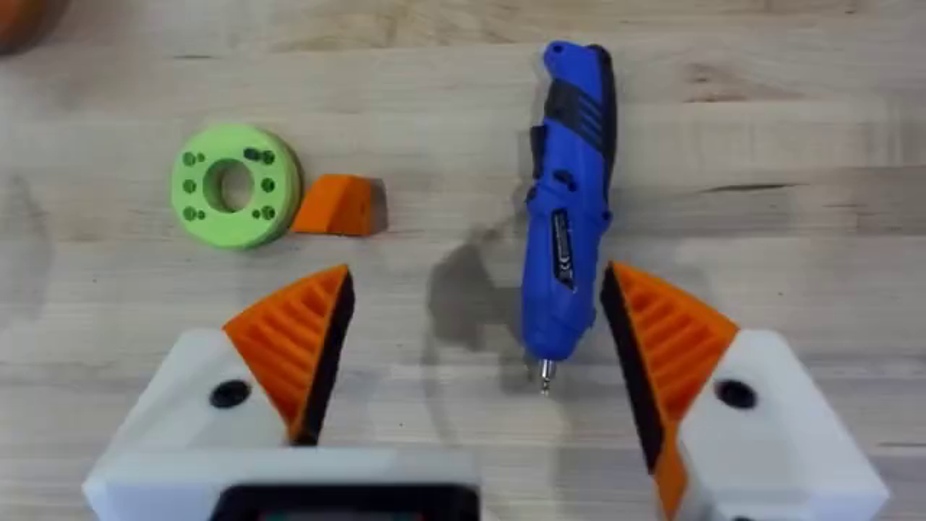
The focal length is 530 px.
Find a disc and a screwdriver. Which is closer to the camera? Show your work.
Disc: at (235, 184), depth ≈ 38.6 cm
Screwdriver: at (572, 204), depth ≈ 32.7 cm
Depths: 32.7 < 38.6
Answer: screwdriver
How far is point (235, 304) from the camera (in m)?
0.39
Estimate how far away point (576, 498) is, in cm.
37.0
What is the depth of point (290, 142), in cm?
38.5
